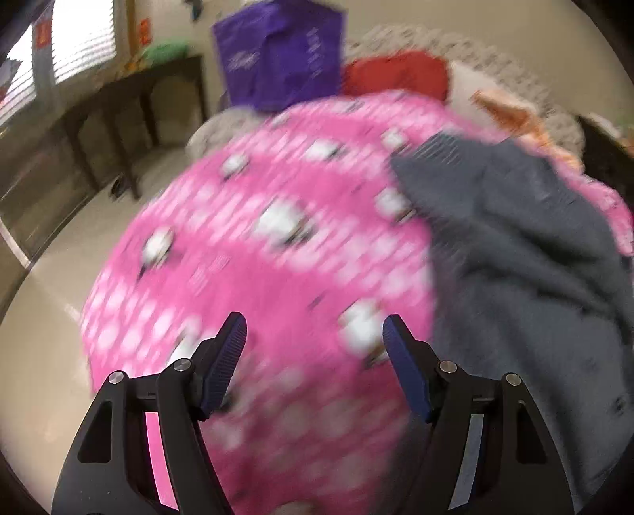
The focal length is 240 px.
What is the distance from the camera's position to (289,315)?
155 mm

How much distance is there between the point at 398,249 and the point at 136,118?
2440mm

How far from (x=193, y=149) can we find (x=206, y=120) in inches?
50.67

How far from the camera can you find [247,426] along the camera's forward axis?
0.353ft

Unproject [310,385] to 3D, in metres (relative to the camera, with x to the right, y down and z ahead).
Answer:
(-0.002, 0.072, 0.127)

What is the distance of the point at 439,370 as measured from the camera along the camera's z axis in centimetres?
7.0

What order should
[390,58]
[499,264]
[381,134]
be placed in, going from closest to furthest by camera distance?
[499,264] < [381,134] < [390,58]

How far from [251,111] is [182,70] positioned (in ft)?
3.987

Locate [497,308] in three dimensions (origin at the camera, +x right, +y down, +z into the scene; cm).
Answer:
(13.2, 3.5, 13.7)

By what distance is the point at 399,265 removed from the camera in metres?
0.187

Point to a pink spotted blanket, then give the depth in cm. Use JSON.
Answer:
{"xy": [258, 246], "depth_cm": 18.9}

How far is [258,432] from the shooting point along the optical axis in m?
0.106

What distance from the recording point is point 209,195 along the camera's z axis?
0.760 ft

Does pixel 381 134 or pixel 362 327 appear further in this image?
pixel 381 134

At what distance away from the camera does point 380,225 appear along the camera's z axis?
21.3cm

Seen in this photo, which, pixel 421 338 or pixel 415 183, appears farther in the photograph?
pixel 415 183

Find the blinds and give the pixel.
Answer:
(83, 43)

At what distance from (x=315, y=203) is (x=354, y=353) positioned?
0.139 metres

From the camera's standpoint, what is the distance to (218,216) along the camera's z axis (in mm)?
211
